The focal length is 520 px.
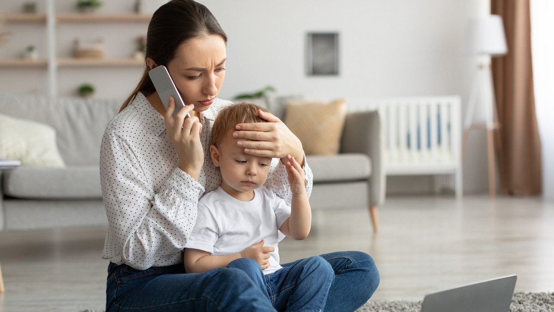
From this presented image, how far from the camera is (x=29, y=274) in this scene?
82.3 inches

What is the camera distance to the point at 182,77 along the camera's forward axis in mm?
1042

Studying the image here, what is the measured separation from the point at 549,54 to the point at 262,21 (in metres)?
2.46

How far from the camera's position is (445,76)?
16.0ft

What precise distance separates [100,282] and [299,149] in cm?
121

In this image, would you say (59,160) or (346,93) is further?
(346,93)

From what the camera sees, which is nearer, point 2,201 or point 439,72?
point 2,201

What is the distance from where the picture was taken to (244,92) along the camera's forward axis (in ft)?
15.5

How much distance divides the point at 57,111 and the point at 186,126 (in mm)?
2227

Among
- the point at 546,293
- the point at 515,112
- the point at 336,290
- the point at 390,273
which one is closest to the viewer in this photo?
the point at 336,290

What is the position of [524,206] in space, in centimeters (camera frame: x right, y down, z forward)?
(182, 37, 380)

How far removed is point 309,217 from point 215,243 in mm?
206

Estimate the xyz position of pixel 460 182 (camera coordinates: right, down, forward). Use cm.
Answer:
(158, 22, 443)

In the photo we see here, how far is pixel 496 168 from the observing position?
4.89 metres

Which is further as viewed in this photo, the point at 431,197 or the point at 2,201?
the point at 431,197

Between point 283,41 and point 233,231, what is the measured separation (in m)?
3.89

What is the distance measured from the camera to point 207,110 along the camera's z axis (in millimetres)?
1208

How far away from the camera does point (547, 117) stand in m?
4.32

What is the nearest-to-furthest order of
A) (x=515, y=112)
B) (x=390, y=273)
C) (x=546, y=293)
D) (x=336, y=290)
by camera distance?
(x=336, y=290) → (x=546, y=293) → (x=390, y=273) → (x=515, y=112)

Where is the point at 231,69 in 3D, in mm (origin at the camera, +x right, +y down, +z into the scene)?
(-420, -796, 4719)

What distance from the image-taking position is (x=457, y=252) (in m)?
2.36

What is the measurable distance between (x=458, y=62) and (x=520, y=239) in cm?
261

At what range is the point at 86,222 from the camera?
232cm
